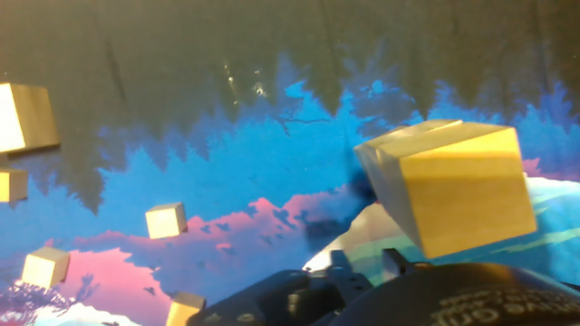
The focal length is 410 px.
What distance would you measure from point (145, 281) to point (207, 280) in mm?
69

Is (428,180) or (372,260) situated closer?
(428,180)

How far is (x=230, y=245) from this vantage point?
456 mm

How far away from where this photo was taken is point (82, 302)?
460mm

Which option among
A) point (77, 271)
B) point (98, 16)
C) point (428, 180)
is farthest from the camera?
point (77, 271)

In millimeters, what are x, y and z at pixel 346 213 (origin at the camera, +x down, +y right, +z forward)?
(54, 56, 454)

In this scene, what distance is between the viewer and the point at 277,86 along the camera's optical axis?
439 mm

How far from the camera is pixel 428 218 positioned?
0.214m

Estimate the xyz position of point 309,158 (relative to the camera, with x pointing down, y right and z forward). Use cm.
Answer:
(-0.6, 1.5, 44.7)

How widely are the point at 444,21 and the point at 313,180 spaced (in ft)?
0.716

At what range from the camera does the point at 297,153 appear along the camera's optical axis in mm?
447

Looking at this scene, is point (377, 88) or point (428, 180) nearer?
point (428, 180)

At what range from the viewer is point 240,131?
44.4 cm

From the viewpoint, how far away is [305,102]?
441 millimetres

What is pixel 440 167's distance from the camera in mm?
209

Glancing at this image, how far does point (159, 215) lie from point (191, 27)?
0.653 feet

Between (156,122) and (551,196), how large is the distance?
44.0cm
